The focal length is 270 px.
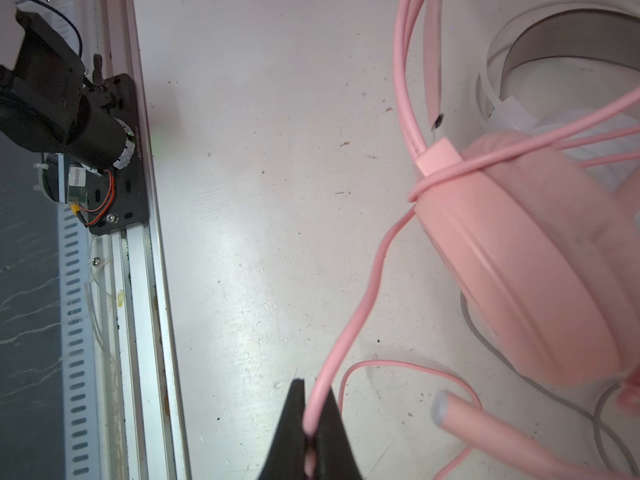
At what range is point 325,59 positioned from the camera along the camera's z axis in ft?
1.109

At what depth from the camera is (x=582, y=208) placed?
0.081m

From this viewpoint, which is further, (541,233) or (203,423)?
(203,423)

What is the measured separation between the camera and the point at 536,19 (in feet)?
0.886

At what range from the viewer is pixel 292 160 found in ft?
1.036

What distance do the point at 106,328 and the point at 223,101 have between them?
0.940 ft

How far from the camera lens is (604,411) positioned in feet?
0.801

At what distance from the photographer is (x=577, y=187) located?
0.083 m

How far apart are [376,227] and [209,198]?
0.197 metres

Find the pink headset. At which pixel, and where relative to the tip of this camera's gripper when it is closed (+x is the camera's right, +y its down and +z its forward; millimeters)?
(545, 257), offset (73, -45, -10)

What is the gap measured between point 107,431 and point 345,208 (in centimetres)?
33.3

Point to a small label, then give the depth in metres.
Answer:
[77,178], 0.321 metres

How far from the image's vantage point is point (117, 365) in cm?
28.6

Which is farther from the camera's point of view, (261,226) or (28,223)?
(28,223)

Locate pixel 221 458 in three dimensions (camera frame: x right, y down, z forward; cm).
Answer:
(-9.7, 20.1, 26.2)

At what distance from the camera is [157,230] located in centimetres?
31.5

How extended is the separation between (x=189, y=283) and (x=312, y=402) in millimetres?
265

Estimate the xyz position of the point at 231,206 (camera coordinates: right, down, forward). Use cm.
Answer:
(-10.5, -3.7, 31.2)
